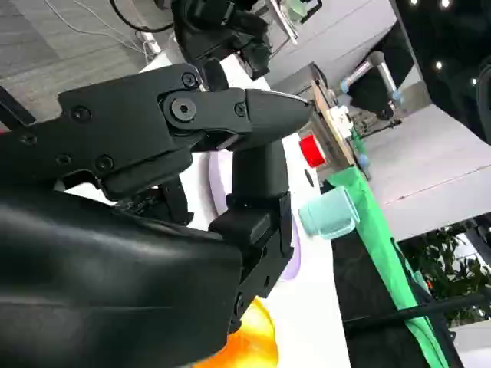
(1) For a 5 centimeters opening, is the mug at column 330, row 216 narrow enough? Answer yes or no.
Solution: no
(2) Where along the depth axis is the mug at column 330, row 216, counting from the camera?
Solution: 55.0 centimeters
